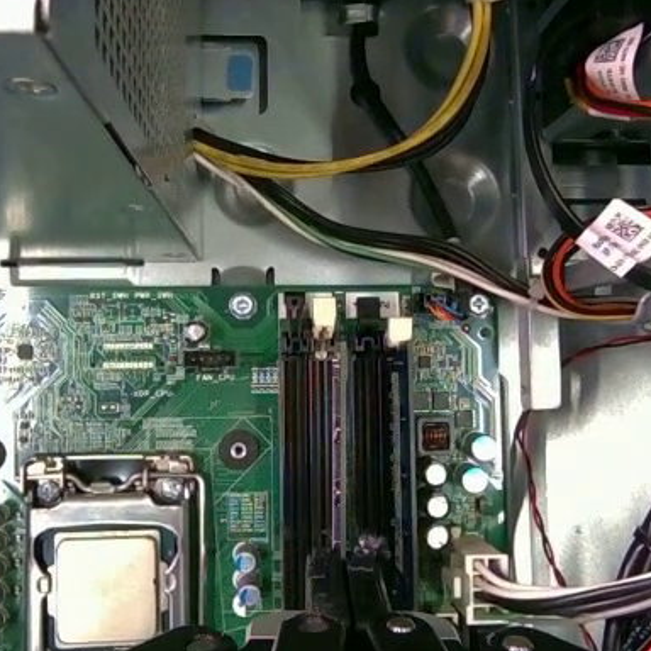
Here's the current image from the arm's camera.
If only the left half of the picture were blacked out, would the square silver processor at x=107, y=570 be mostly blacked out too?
Yes.
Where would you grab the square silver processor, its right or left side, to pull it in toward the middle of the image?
Right.
